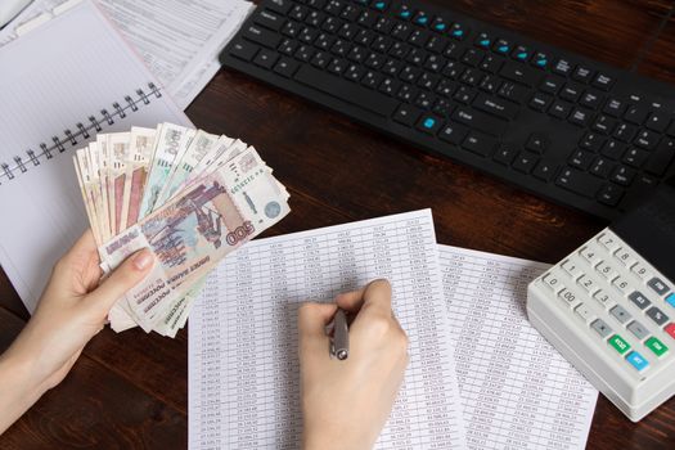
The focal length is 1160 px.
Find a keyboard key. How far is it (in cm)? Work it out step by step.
Position in the image: (346, 90)
Opposite edges: (297, 71), (394, 109)
Span in the image = sqrt((394 - 297)^2 + (109 - 71)^2) = 104 px
Physical span: about 10.5 cm
Distance from the camera = focal length * physical span / span in the image = 1160 * 10.5 / 104 = 117.1 cm
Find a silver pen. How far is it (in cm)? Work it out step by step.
Position in the image: (341, 336)
Opposite edges: (340, 307), (341, 360)
Span in the image = sqrt((341 - 340)^2 + (360 - 307)^2) = 53 px
Physical span: about 4.6 cm
Distance from the camera = focal length * physical span / span in the image = 1160 * 4.6 / 53 = 100.7 cm
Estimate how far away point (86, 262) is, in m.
1.092
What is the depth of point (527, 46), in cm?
115.9
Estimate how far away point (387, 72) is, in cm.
117.1
